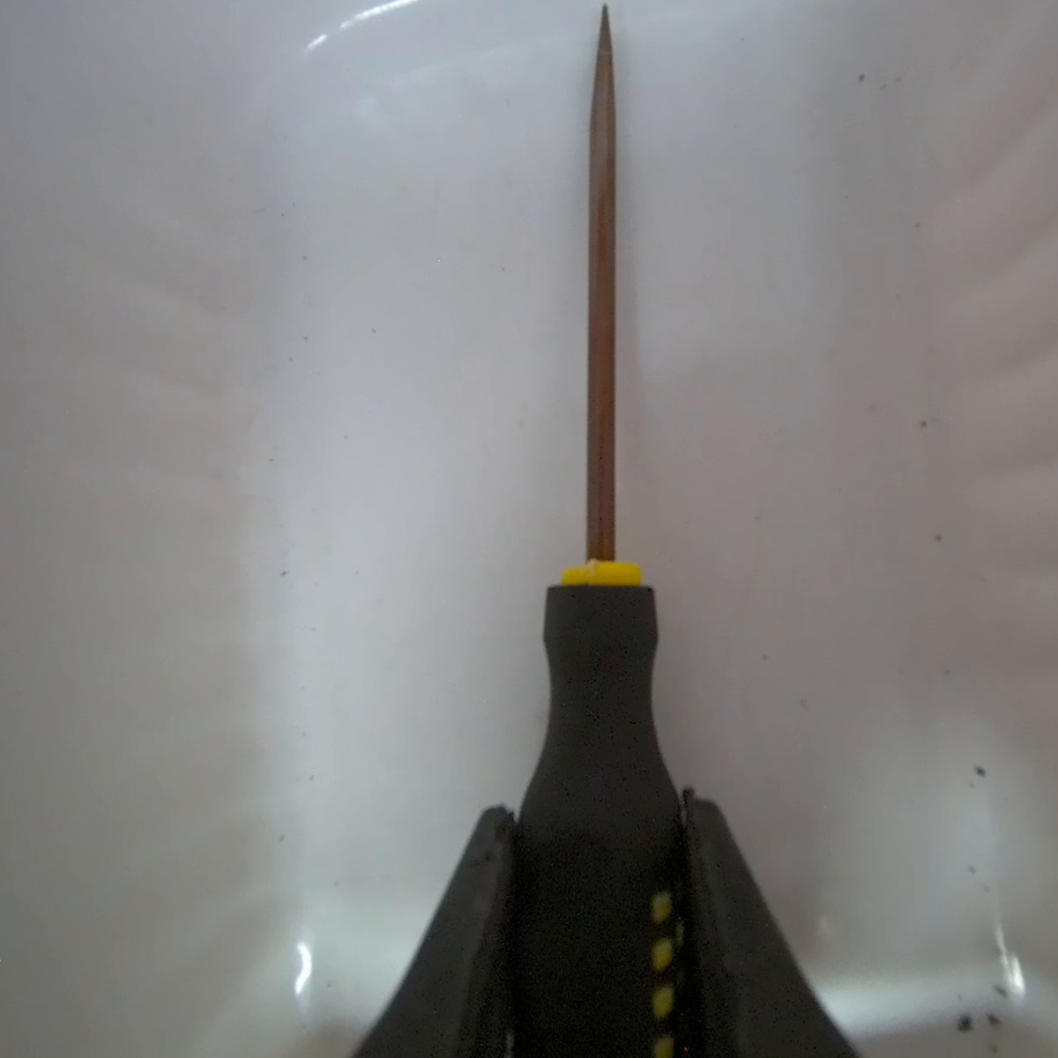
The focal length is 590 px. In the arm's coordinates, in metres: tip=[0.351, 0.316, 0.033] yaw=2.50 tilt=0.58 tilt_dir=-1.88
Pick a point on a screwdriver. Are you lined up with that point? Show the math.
Screwdriver: pixel (598, 861)
Going straight down, the gripper lands at: (586, 854)
Offset right in the image: about 0.006 m
Offset up in the image: about 0.007 m
Image right, in the arm's axes = (cos(yaw), sin(yaw)) = (cos(2.50), sin(2.50)) = (-0.801, 0.598)
Image up, in the arm's axes = (-sin(yaw), cos(yaw)) = (-0.598, -0.801)
Move = offset right * image right + offset up * image up = 0.006 * (-0.801, 0.598) + 0.007 * (-0.598, -0.801) = (-0.009, -0.002) m
New position = tip + move = (0.351, 0.316) + (-0.009, -0.002) = (0.342, 0.314) m
Length of the move = sqrt((-0.009)^2 + (-0.002)^2) = 0.009 m
Lined up (within 0.02 m)? 0.009 < 0.02, so yes
